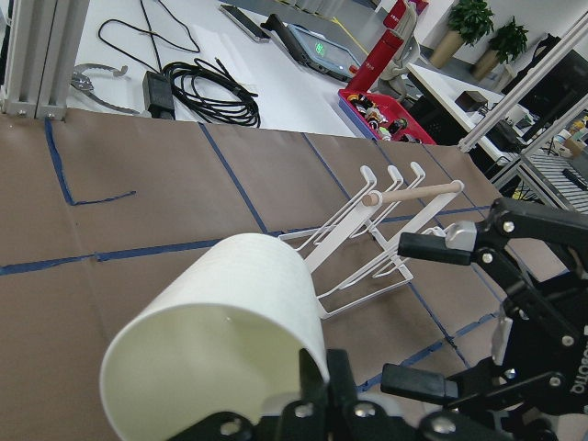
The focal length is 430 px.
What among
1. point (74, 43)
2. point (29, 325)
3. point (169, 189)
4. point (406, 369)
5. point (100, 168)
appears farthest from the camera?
point (169, 189)

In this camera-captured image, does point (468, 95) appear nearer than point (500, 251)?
No

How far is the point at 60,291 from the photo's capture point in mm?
405

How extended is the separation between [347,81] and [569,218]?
127.4 centimetres

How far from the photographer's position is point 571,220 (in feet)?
0.68

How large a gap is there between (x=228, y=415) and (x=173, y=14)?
1.17 m

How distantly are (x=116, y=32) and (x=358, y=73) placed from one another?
0.72 meters

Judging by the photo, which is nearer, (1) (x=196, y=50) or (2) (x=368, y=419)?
(2) (x=368, y=419)

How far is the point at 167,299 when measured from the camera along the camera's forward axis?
14.8cm

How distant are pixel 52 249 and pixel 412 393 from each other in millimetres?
371

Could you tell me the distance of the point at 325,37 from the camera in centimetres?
152.4

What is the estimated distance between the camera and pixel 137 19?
969mm

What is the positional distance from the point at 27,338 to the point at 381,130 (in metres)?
1.05

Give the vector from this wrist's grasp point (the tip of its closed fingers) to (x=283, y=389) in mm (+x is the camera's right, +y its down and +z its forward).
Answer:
(-18, 16, 28)

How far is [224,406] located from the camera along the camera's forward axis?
0.616 ft

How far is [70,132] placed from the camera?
540mm

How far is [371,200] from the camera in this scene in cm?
47.3

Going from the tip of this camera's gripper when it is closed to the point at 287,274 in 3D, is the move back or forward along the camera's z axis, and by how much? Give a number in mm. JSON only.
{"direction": "forward", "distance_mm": 20}

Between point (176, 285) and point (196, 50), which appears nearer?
point (176, 285)

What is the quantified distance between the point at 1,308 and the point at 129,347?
27.3 cm

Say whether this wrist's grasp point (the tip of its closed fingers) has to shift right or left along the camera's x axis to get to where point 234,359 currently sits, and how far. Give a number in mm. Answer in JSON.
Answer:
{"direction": "left", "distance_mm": 41}

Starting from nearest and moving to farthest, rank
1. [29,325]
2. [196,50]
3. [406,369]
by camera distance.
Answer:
[406,369] < [29,325] < [196,50]

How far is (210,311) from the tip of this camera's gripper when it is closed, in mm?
70

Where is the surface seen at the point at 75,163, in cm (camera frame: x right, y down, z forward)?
(-26.6, -7.2, 51.4)

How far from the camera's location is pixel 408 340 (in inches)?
24.65

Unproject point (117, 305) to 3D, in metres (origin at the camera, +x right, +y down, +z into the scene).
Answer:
(-0.179, 0.083, 0.426)

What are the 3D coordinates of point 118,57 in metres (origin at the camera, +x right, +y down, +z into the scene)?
(-0.348, -0.324, 0.835)
